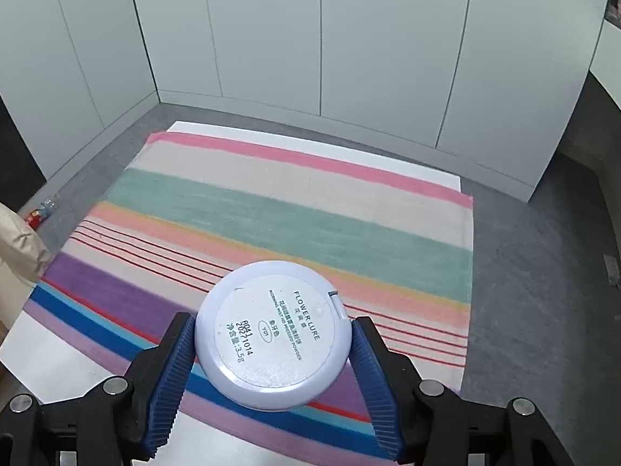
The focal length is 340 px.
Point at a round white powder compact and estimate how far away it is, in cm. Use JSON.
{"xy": [272, 328], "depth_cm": 10.9}
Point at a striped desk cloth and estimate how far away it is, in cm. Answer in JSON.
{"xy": [209, 200], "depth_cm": 48.3}
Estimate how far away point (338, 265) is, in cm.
40.1
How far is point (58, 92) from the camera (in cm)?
107.0
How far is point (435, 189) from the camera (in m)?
0.470
